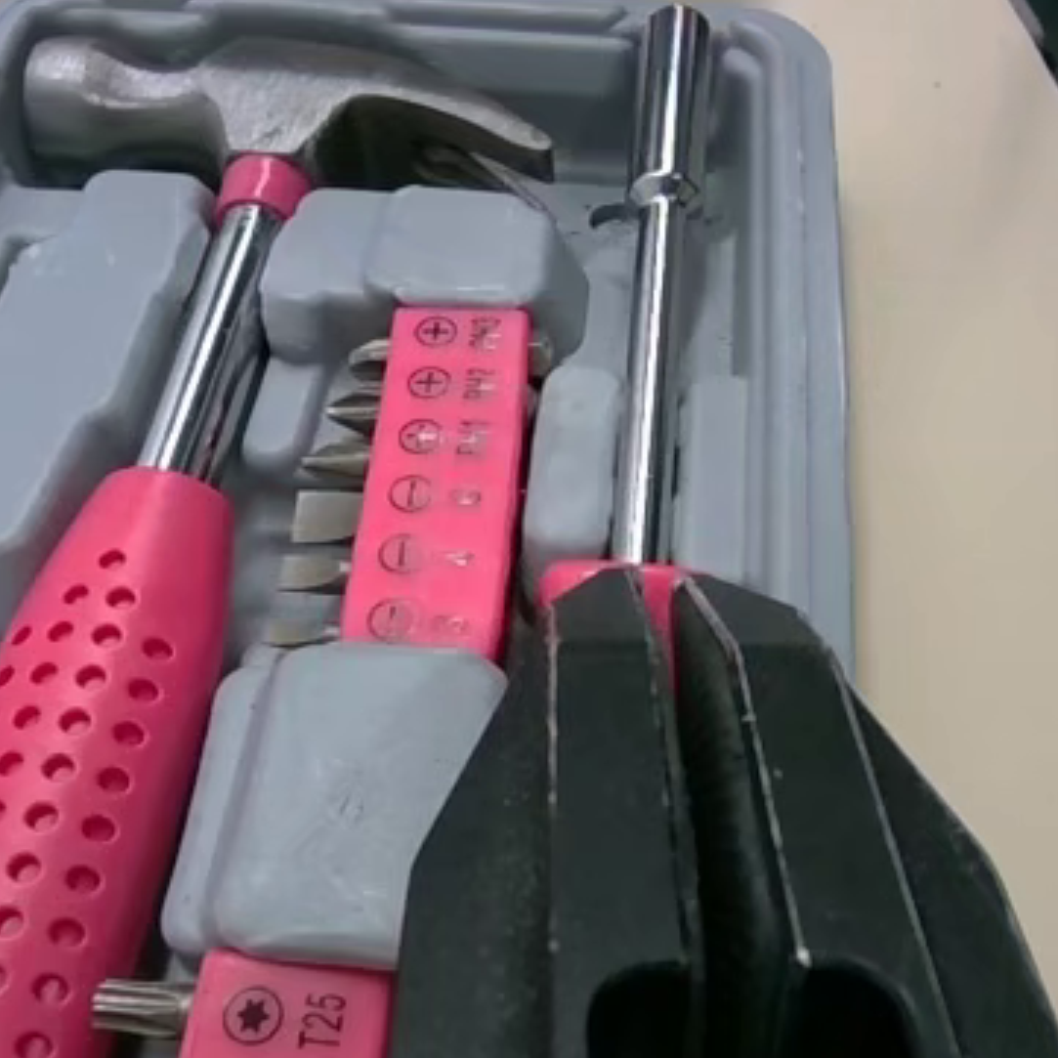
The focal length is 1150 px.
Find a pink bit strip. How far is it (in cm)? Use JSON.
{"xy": [446, 461], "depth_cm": 11.6}
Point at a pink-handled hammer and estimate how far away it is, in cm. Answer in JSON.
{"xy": [10, 816], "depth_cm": 9.5}
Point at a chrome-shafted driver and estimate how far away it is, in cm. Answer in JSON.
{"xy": [652, 288], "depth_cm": 13.2}
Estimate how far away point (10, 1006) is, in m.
0.088
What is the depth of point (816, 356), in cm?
12.9
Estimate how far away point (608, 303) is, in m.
0.144
